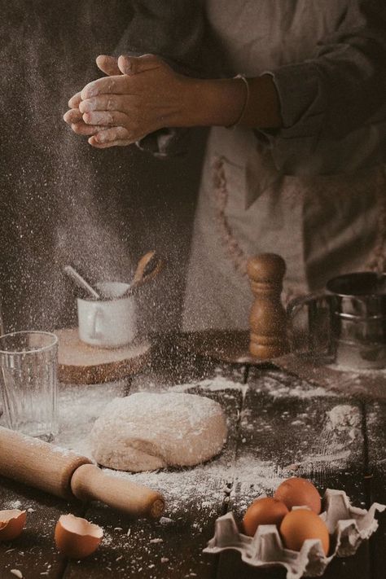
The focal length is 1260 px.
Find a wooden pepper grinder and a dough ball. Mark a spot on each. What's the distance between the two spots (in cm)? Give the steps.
Wooden pepper grinder: at (267, 306), depth ≈ 163.7 cm
Dough ball: at (157, 431), depth ≈ 136.7 cm
Offset across the image ≈ 18.9 cm
Depth offset = 163.7 − 136.7 = 27.0 cm
Total distance = √(offset across the image² + depth offset²) = √(18.9² + 27.0²) = 33.0 cm
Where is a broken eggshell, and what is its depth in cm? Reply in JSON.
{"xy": [76, 537], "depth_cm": 117.6}
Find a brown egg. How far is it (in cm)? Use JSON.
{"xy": [304, 529], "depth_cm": 114.5}
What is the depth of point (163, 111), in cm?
166.4
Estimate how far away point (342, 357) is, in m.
1.586
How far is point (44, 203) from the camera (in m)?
1.995
